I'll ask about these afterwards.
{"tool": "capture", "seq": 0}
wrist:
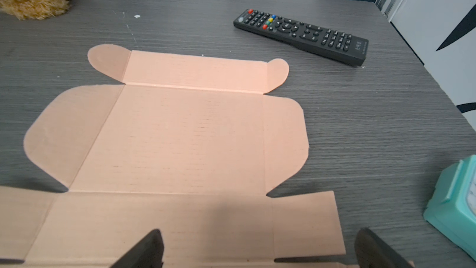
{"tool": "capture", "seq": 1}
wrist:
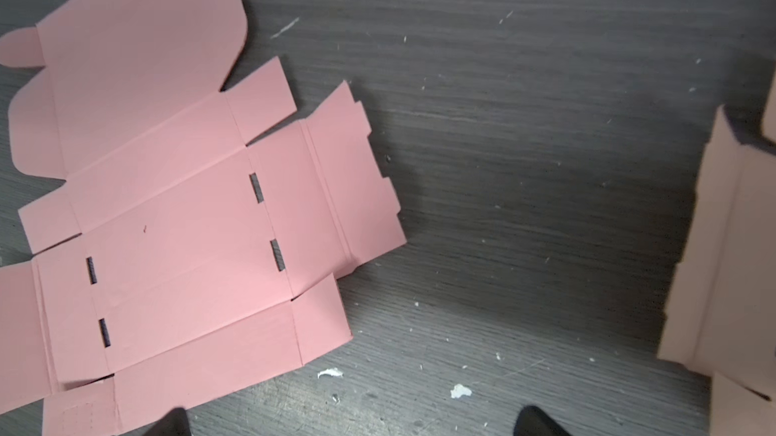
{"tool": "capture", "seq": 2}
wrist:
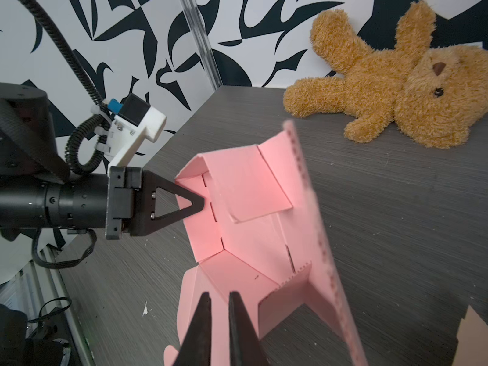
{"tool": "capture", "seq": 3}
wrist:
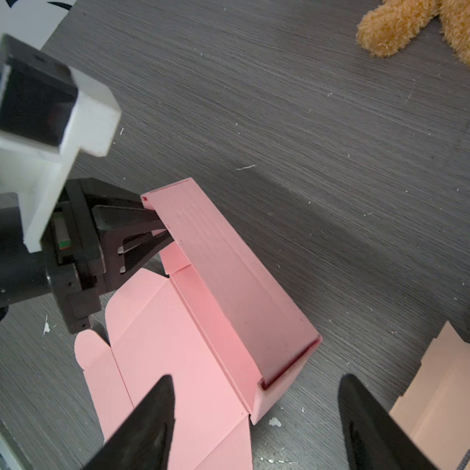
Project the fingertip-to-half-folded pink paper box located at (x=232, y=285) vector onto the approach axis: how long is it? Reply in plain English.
6.8 cm along the approach axis.
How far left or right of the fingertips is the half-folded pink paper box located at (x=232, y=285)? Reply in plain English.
Roughly 1.4 cm left.
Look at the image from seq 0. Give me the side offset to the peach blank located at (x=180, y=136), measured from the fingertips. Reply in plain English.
About 6.6 cm left, I think.
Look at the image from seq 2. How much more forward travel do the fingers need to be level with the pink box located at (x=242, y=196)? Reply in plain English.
I'd say 3.7 cm.
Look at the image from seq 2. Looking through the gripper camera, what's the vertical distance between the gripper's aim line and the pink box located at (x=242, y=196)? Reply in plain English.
Move 3.1 cm up.
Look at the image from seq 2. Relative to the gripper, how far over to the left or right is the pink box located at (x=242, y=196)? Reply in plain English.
1.3 cm right, approximately.
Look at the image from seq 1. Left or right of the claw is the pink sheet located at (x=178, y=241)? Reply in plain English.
Left for the pink sheet located at (x=178, y=241).
